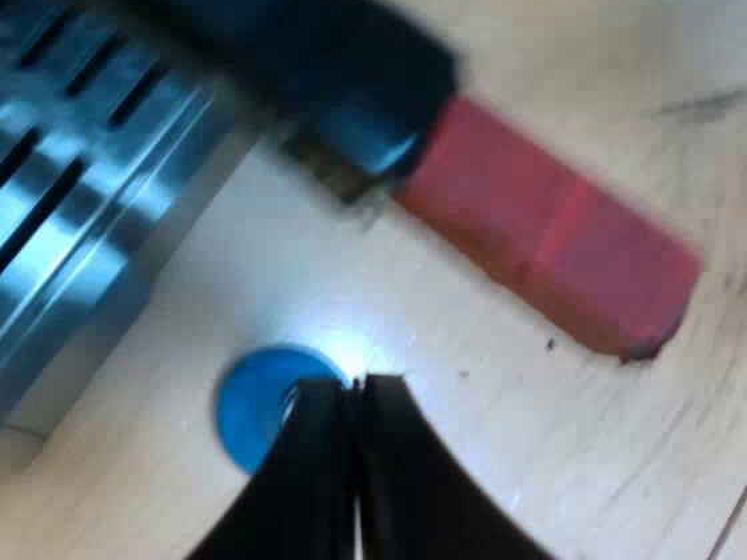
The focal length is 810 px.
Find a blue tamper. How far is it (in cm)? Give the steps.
Position in the image: (251, 407)
Edge pixels: (220, 441), (309, 349)
Size in pixels = √((309 − 220)² + (441 − 349)²) = 128 px
Physical size ≈ 4.5 cm
Depth = focal length × physical size ÷ size in pixels = 810 × 4.5 ÷ 128 = 28.5 cm
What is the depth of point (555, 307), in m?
0.125
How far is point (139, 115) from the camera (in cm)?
25.1
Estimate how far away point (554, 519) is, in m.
0.313
